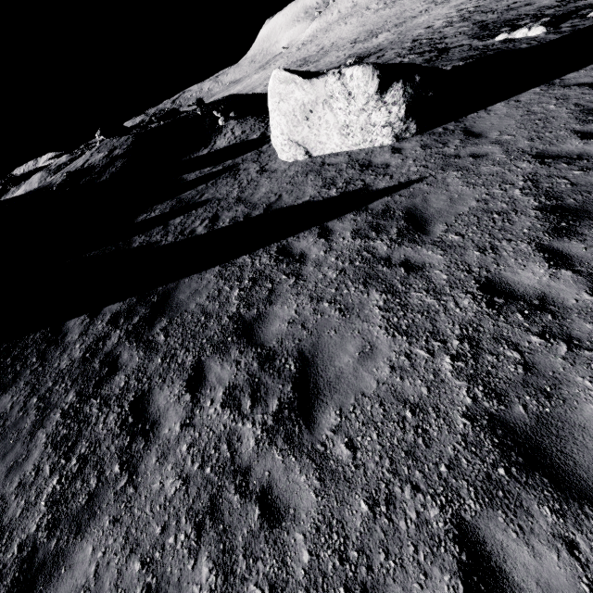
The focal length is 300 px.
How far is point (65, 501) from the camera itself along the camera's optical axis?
4.11m

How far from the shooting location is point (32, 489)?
173 inches

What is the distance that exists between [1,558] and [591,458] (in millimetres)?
6894

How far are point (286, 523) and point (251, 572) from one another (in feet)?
1.69

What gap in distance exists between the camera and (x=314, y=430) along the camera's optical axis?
372 centimetres

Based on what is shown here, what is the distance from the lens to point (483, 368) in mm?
3600

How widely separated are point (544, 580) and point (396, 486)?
3.95 feet

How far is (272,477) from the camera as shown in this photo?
349 cm

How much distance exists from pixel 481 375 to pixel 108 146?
25.2 m

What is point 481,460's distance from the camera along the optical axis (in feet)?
9.77

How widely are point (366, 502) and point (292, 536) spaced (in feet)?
2.75

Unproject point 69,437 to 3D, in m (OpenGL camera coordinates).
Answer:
(-3.70, -2.31, -4.84)

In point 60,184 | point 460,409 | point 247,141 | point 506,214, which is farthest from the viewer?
point 60,184

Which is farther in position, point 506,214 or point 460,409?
point 506,214

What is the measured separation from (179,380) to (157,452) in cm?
113

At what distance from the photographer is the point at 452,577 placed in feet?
8.19

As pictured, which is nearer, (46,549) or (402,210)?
(46,549)

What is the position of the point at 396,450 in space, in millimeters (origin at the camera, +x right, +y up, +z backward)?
(1101, -1705, -3277)

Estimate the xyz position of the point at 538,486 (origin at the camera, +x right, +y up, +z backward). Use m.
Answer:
(2.22, -1.74, -2.71)

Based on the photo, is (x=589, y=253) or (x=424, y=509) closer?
(x=424, y=509)

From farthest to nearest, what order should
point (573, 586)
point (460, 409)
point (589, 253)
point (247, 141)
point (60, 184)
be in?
point (60, 184) > point (247, 141) > point (589, 253) > point (460, 409) > point (573, 586)

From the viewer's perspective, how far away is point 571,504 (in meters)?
2.57

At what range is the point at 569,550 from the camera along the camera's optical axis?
7.86 ft
